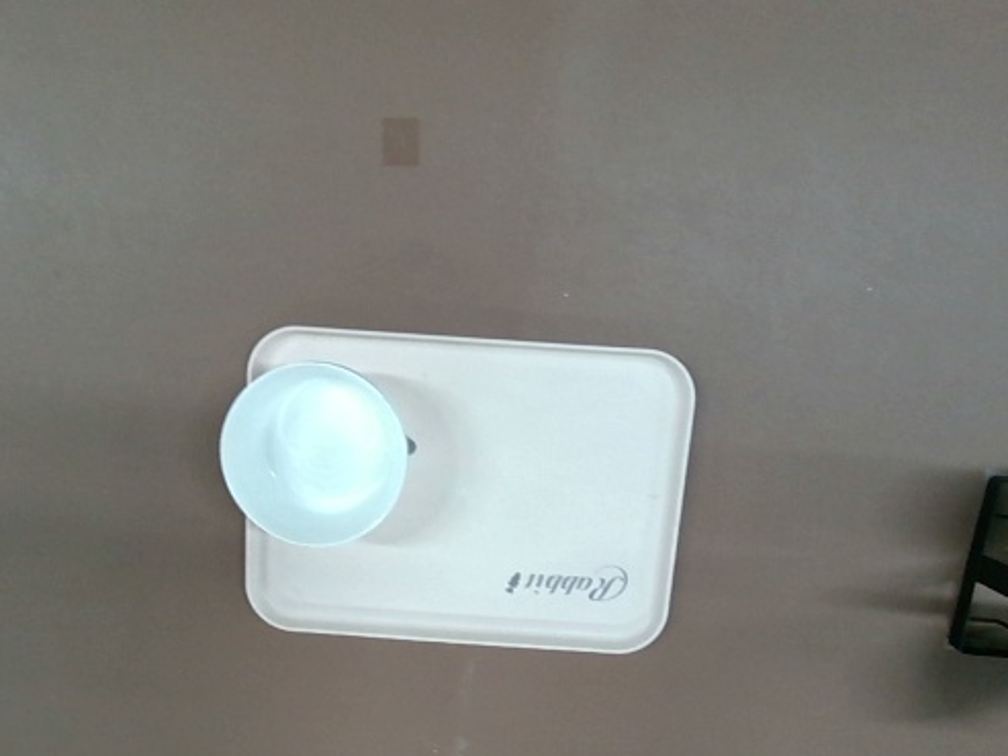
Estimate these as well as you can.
Question: camera frame: the location of the bowl at (311, 454) relative to the tray at (563, 501), as left/right, up/down, forward/back distances? In inches, please. Positive means left and down and forward.
Answer: [6.9, -1.3, -0.7]

Question: Is the bowl at (311, 454) narrow enough to grasp if the fingers open to 2.9 inches? Reply YES or NO.
Answer: NO

